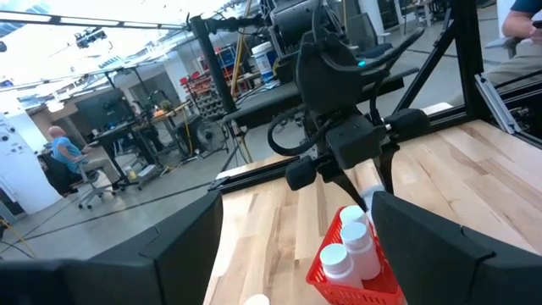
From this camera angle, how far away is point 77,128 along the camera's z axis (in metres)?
3.832

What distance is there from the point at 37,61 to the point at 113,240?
3.523m

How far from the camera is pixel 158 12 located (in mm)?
3981

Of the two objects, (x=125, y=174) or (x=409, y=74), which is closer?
(x=409, y=74)

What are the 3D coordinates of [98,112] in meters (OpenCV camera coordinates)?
(-2.291, -0.564, 3.564)

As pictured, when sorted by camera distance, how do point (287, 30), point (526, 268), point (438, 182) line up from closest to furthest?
point (526, 268) → point (287, 30) → point (438, 182)

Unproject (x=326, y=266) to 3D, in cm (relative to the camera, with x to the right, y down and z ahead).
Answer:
(6.4, 13.5, 33.2)

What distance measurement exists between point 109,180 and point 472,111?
4.239 meters

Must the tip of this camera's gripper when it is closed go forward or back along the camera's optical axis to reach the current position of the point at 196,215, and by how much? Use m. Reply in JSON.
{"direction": "back", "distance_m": 0.029}

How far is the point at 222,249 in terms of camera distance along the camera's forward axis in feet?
1.867

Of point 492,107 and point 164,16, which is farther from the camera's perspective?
point 164,16

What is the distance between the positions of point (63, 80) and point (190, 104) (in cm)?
224.4

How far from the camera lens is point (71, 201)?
4.307 meters

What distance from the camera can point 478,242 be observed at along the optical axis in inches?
2.56

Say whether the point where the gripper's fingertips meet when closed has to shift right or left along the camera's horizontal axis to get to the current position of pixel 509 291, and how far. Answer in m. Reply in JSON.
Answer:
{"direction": "right", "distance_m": 0.035}

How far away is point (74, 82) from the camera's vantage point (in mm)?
4508

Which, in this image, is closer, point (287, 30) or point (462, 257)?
point (462, 257)

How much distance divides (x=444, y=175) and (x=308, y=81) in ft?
1.295

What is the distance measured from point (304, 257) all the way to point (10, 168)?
206.71 inches

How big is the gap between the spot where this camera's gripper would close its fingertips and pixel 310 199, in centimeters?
51.5

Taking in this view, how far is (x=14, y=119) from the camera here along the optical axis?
13.783 ft

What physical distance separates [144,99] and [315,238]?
4.778 m

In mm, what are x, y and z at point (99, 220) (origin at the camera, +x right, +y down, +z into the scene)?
(-2100, 789, 3280)

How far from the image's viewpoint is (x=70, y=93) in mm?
4522

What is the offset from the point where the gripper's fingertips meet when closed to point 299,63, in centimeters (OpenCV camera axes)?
(1.4, -10.6, 14.9)

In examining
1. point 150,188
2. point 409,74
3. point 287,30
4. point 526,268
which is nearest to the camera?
point 526,268

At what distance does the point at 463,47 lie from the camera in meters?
0.592
